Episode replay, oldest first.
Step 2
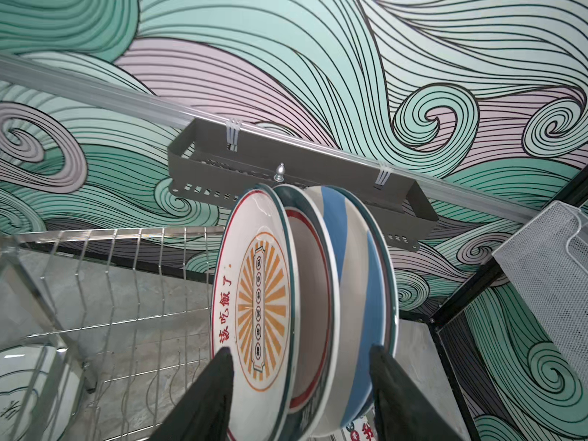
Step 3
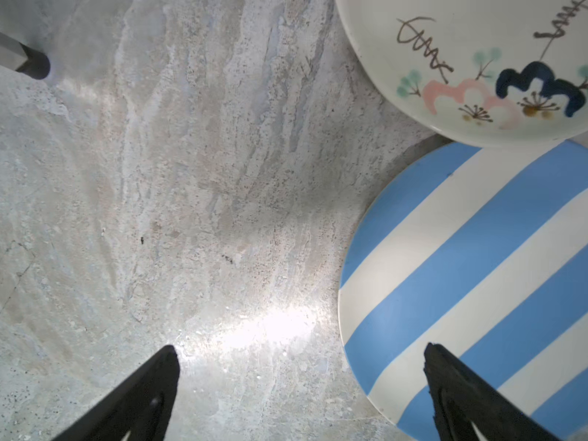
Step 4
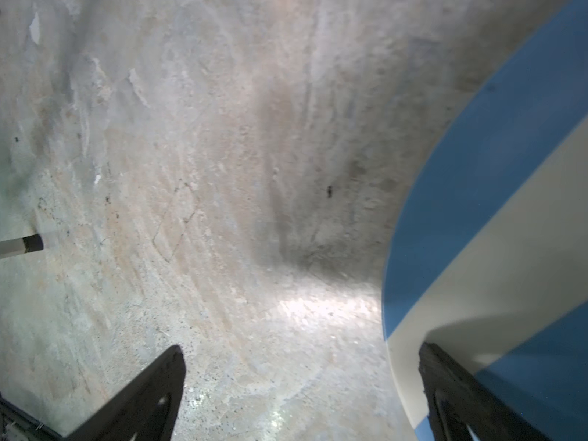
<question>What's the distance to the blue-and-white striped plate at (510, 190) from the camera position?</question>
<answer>Roughly 6.9 centimetres.</answer>
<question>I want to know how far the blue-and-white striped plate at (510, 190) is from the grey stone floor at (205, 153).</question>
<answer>Roughly 12.7 centimetres.</answer>
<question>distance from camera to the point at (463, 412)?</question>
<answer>Roughly 6.7 centimetres.</answer>
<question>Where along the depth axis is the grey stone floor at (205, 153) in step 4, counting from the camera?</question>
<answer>Roughly 13.1 centimetres.</answer>
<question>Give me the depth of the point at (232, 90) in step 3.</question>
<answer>Roughly 15.7 centimetres.</answer>
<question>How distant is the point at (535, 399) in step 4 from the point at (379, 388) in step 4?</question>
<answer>Roughly 5.4 centimetres.</answer>
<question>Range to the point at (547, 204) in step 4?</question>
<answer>Roughly 6.6 centimetres.</answer>
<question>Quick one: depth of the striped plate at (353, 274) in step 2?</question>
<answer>Roughly 18.2 centimetres.</answer>
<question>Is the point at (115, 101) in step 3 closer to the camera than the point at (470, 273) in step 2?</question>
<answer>Yes.</answer>
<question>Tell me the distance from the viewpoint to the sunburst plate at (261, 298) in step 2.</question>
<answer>Roughly 21.8 centimetres.</answer>
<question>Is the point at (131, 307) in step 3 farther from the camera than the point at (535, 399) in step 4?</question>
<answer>Yes.</answer>
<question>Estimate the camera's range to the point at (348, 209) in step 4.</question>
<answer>Roughly 10.0 centimetres.</answer>
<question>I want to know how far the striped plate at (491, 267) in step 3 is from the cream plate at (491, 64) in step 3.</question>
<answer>Roughly 11.8 centimetres.</answer>
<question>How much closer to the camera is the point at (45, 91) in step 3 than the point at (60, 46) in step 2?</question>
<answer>21.9 centimetres.</answer>
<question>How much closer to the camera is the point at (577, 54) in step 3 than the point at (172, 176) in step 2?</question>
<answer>19.6 centimetres.</answer>
